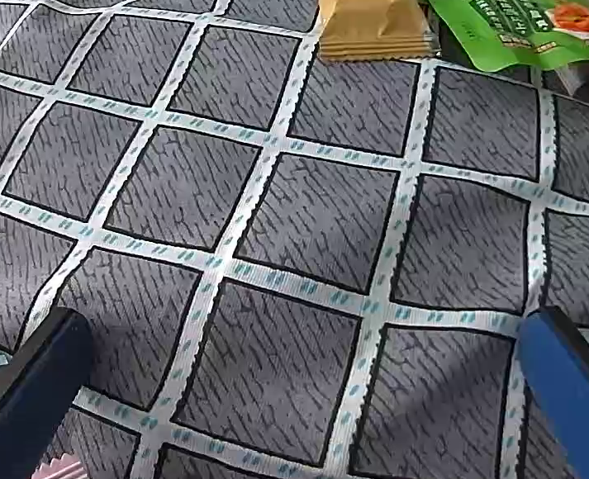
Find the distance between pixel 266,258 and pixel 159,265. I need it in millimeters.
roughly 26 millimetres

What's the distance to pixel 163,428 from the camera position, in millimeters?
roughly 100 millimetres

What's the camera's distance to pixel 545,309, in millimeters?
roughly 99 millimetres

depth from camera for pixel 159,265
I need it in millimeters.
roughly 118 millimetres

